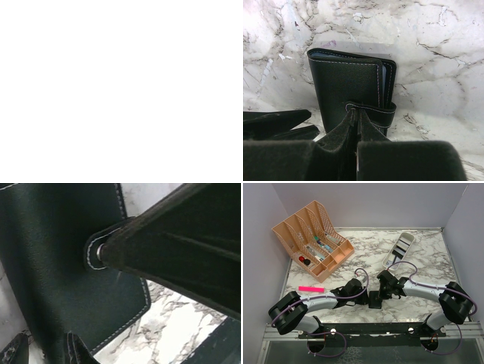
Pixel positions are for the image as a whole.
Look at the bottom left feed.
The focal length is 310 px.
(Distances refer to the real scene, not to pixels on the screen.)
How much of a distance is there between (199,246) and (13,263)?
80mm

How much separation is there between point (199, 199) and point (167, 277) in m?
0.04

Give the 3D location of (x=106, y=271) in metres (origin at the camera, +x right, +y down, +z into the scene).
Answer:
(-0.008, -0.001, 0.173)

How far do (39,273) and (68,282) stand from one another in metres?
0.02

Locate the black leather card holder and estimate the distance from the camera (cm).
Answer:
[57, 246], 14.8 cm

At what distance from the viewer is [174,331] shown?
256 mm

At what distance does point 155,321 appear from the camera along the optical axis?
0.24 m

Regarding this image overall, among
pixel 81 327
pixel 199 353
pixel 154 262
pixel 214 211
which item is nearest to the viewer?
pixel 214 211

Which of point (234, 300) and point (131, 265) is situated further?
point (131, 265)

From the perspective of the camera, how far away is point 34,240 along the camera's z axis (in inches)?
5.48

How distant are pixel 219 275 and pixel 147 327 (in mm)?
107

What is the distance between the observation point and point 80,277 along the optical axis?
0.16 m

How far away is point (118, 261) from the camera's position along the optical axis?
0.15m

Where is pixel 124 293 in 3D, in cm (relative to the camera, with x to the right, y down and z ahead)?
(0.2, 1.1, 18.5)

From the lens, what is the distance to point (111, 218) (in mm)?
170

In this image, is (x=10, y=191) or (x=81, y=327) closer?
(x=10, y=191)

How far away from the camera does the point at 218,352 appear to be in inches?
12.26

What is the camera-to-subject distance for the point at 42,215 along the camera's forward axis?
140 millimetres
